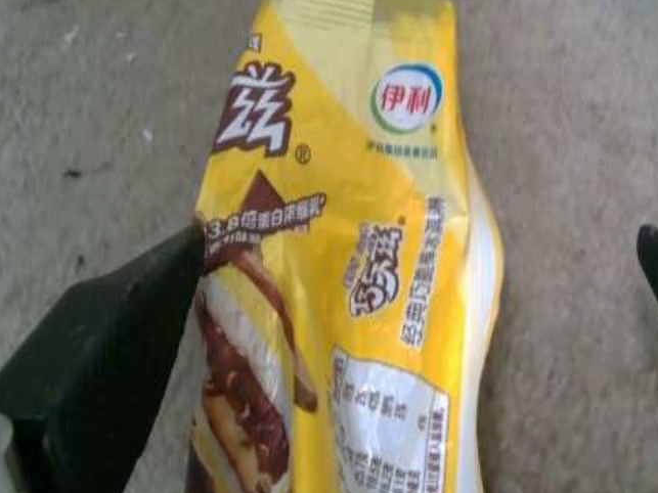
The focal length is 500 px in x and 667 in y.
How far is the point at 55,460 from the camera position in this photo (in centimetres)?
7.7

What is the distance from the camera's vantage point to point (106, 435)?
0.089 meters

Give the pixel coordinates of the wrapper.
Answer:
(346,279)

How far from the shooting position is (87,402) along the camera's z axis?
8.4 cm

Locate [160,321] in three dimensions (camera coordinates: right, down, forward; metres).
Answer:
(-0.033, 0.011, 0.102)

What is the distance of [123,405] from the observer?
3.70 inches

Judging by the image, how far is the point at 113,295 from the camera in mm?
96

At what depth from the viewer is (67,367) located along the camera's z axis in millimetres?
83

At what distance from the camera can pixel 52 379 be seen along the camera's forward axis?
0.080 meters

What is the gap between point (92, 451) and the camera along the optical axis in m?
0.085
